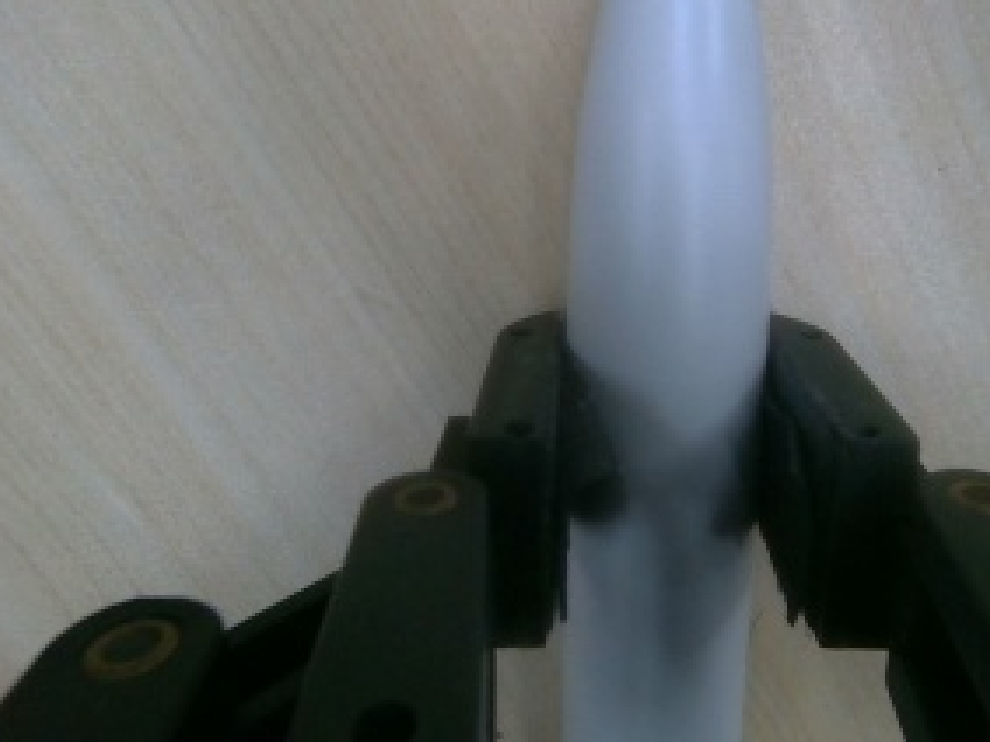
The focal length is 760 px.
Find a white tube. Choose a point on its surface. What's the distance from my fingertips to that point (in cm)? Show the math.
Where the fingertips would meet: pixel (646, 366), depth ≈ 11.2 cm
White tube: pixel (666, 285), depth ≈ 8.0 cm
Forward = object depth - fingertip depth = 8.0 - 11.2 = -3.2 cm
Right of the fingertips ≈ 0.0 cm
Down from the fingertips ≈ -1.0 cm
Total distance = sqrt(forward^2 + right^2 + down^2) = sqrt((-3.2)^2 + 0.0^2 + (-1.0)^2) = 3.4 cm
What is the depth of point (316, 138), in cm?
10.5
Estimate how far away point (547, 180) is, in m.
0.107
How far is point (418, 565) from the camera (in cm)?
6.0
